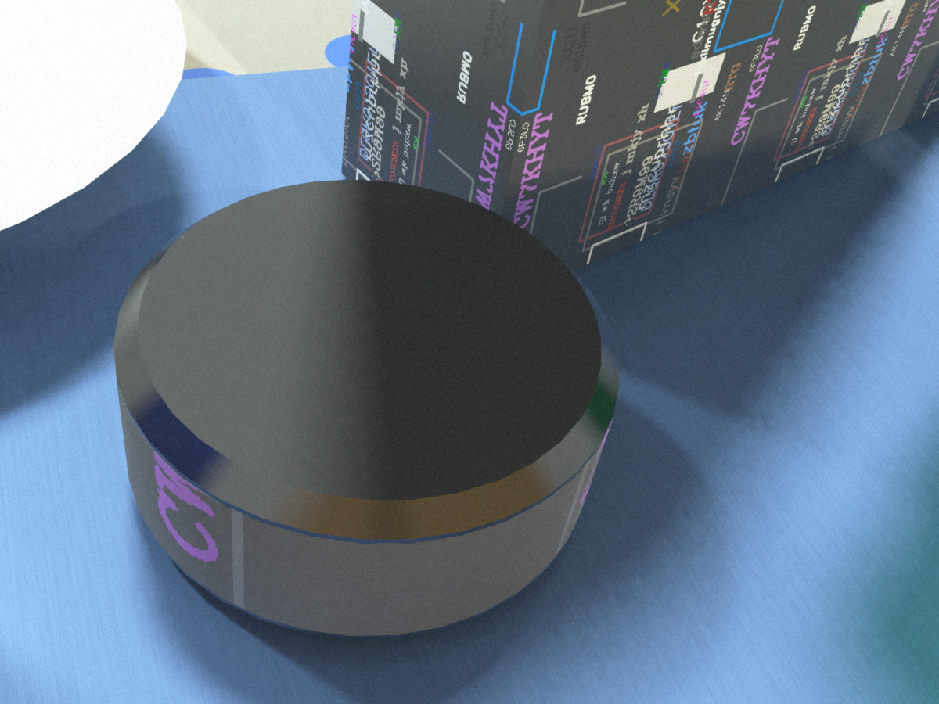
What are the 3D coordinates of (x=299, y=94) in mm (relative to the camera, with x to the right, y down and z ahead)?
(-45, -69, 293)

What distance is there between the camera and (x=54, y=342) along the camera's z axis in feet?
0.714

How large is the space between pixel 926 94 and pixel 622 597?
0.203 meters

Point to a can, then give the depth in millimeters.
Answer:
[361,405], 170 millimeters

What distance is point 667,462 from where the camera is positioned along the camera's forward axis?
0.713 ft

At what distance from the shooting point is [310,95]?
0.293m

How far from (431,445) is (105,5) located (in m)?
0.174

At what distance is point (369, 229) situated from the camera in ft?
0.658

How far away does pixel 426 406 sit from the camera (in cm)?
17.1

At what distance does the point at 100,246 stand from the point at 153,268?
6.1 cm

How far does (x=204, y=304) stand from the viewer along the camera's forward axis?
0.593 ft

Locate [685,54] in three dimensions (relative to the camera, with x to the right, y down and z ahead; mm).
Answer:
(45, -62, 228)

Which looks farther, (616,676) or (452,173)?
(452,173)

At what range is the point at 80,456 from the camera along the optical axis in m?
0.199

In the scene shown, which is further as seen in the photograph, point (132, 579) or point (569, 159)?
point (569, 159)

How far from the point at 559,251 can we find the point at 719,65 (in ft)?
0.174

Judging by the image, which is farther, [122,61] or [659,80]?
[122,61]

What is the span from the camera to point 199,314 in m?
0.179
